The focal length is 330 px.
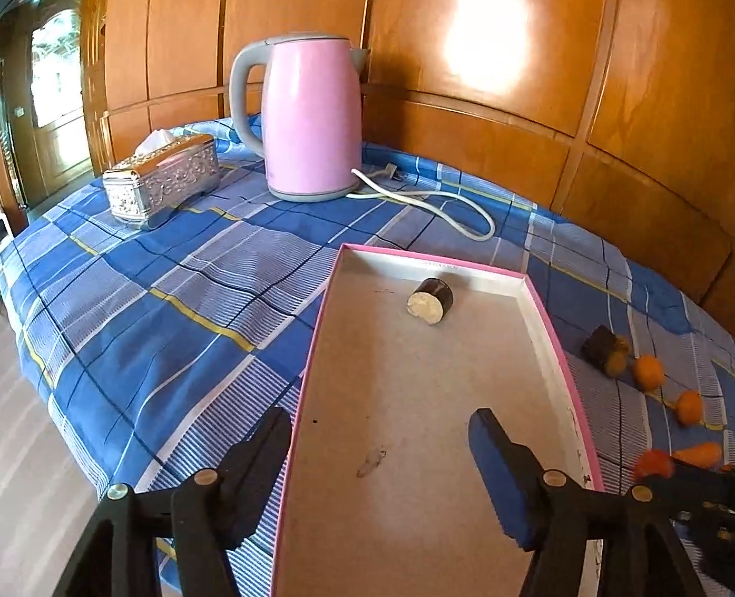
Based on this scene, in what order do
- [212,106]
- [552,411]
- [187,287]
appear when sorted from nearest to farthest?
[552,411]
[187,287]
[212,106]

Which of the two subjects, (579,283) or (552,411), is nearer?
(552,411)

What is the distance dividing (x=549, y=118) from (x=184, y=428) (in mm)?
594

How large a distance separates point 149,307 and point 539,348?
1.188 ft

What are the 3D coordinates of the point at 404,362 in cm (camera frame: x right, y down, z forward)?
(2.8, 4.7, 23.6)

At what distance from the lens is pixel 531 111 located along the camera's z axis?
0.40 meters

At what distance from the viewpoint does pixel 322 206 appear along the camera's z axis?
1.396 ft

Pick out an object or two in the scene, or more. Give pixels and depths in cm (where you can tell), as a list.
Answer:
- pink-rimmed box (558, 349): 22.8 cm
- white cord (434, 202)
- wooden panel wall (539, 65)
- pink kettle (311, 116): 36.7 cm
- silver tissue box (163, 180): 37.2 cm

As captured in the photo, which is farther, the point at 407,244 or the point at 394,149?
the point at 394,149

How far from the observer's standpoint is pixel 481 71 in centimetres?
40.2

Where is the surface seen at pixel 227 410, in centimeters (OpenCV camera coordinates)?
(-9.4, 7.2, 19.2)

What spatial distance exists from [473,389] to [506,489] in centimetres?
16.1

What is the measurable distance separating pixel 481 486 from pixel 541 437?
63 millimetres

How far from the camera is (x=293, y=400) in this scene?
0.21 meters

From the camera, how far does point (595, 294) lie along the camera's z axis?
35.0 cm

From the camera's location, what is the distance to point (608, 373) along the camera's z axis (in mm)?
246

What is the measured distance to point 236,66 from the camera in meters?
0.34

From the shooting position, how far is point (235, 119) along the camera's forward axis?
400 millimetres
